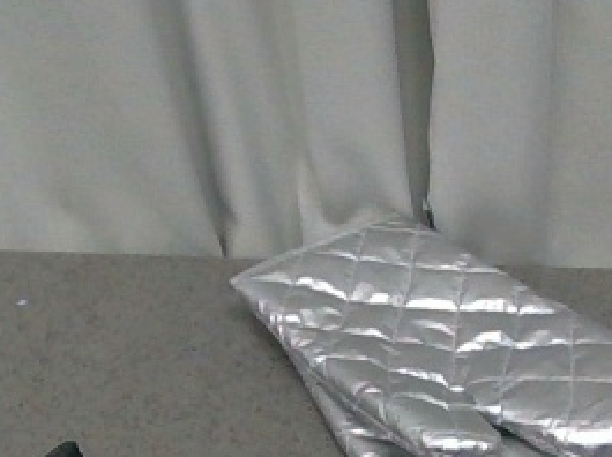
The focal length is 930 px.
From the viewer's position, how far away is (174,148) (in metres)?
0.66

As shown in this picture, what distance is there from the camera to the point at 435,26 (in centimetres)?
57.9

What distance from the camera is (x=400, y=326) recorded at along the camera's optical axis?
0.56 m

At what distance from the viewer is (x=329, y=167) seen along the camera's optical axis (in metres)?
0.66

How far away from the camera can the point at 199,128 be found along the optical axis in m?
0.66

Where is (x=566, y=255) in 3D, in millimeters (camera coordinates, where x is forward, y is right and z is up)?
(682, 197, -20)

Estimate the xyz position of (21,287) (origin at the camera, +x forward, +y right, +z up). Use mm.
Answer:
(667, -199, -43)

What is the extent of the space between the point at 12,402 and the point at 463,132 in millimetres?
330

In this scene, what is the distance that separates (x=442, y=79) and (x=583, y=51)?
98mm

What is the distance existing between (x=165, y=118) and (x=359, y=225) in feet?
0.51

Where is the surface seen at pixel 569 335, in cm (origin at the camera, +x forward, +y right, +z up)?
(52.7, 15.5, -6.3)

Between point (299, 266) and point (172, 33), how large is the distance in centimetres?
17.5

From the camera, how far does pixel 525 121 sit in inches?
24.13

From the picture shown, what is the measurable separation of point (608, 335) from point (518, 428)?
0.09 meters

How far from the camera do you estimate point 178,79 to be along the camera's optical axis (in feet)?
2.10

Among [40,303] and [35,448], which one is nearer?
[35,448]

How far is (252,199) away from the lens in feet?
2.26

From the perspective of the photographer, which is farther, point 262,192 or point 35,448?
point 262,192

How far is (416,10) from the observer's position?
0.60 meters

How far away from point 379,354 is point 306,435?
63 mm
